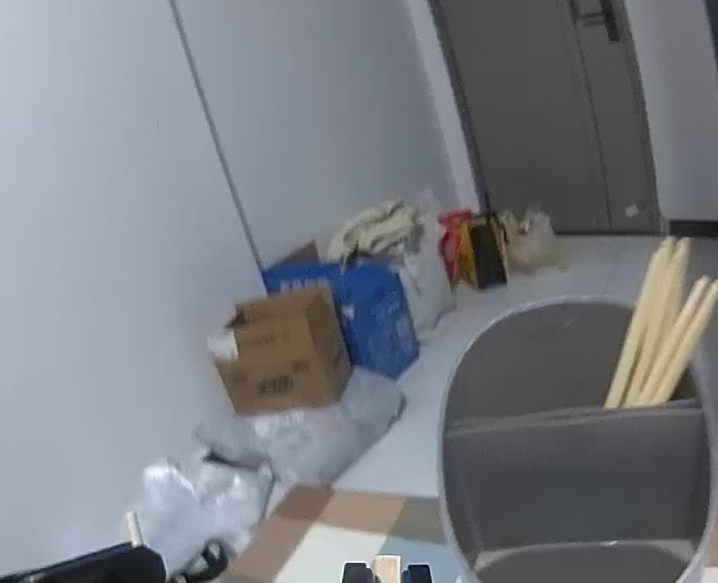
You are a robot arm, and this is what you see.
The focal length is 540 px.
Query: At what distance from the camera does the surface at x=412, y=28 appear? [feet] No need to be exact.
Result: 7 ft
Query: Let me know the depth of the surface at x=368, y=296. [feet] No need to be exact.
Result: 4 ft
Query: which is nearer, the surface at x=274, y=460 or the holder at pixel x=580, y=482
Result: the holder at pixel x=580, y=482
Query: Please report the distance between the lens and the surface at x=373, y=66. [feet] No need to be exact.
Result: 7 ft
Query: Need depth of the surface at x=21, y=441 from the camera. [feet] No need to be exact.
Result: 3 ft
